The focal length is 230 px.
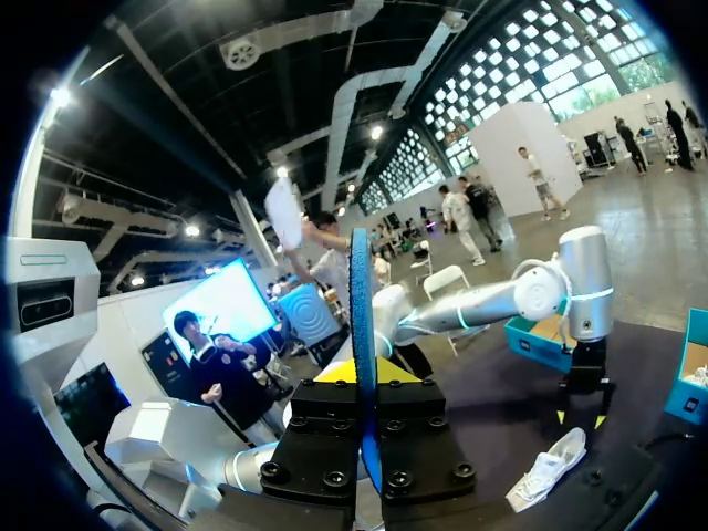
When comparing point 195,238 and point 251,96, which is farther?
point 195,238

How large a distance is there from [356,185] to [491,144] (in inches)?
176.40

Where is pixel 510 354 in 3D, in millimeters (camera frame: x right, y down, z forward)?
(605, 355, 824)

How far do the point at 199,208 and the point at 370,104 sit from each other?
5.739 m

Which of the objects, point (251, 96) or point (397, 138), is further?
point (397, 138)

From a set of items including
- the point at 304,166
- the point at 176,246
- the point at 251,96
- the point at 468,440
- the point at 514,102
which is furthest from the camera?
the point at 304,166

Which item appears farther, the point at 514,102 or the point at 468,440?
the point at 514,102

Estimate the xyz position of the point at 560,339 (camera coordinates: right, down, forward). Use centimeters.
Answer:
(78.5, 27.6, 69.1)

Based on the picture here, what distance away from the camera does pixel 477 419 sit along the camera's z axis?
2.069 ft

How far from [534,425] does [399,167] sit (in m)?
8.151

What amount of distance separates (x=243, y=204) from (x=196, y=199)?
1.484 meters

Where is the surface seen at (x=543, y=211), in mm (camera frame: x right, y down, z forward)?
(4356, -1506, 4498)

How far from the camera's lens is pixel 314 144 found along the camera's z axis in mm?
6099

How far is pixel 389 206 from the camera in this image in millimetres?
7311

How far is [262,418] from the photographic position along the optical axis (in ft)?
4.445

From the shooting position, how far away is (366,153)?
7.331 m

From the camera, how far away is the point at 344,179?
24.309 feet

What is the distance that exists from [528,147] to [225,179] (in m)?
7.724

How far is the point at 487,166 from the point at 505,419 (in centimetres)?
661.1

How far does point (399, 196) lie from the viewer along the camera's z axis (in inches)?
295.68

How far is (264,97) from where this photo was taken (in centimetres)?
354.2

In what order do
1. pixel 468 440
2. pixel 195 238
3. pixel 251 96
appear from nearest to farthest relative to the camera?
pixel 468 440 < pixel 251 96 < pixel 195 238

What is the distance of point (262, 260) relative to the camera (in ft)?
19.973
